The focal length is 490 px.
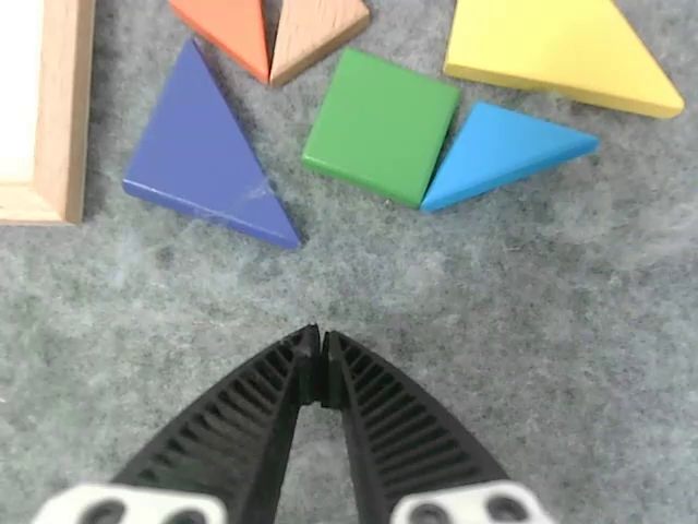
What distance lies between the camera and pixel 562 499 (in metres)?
0.13

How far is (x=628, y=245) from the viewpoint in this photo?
13.8cm

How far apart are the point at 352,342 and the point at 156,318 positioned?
0.179ft

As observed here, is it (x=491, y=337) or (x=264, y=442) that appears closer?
(x=264, y=442)

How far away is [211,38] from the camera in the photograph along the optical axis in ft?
0.45

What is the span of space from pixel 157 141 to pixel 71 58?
0.120 feet

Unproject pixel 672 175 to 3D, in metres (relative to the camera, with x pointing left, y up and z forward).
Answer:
(-0.089, 0.025, 0.141)

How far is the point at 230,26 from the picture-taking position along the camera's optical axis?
13.4 cm

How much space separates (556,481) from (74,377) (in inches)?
5.11

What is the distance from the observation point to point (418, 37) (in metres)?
0.14

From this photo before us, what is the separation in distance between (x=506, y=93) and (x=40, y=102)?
0.419ft

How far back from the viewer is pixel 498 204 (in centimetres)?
13.6

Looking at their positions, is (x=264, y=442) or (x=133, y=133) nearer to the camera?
(x=264, y=442)

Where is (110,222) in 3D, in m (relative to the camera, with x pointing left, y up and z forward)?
(0.067, 0.011, 0.134)

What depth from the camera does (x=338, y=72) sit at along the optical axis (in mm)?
133

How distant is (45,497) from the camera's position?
4.97 inches

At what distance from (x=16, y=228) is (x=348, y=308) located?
9.2cm

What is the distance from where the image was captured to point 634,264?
13.8 centimetres

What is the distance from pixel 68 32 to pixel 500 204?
0.425 ft

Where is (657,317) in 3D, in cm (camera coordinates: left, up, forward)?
(-8.2, -1.5, 13.6)
